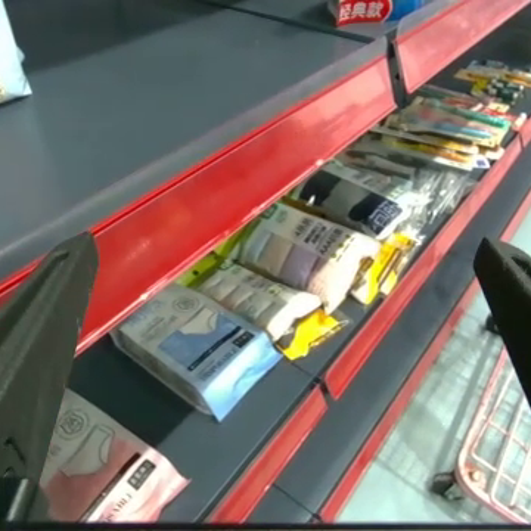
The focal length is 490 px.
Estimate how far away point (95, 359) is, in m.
0.634
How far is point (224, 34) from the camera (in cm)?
35.1
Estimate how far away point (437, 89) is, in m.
1.218
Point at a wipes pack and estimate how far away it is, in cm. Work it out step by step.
Location: (196, 345)
Opposite edges: (165, 384), (225, 309)
Size in the image = √((225 − 165)² + (384 − 309)²) = 96 px
Real size ≈ 12.4 cm
Depth = focal length × real size / size in the image = 490 × 12.4 / 96 = 63.3 cm
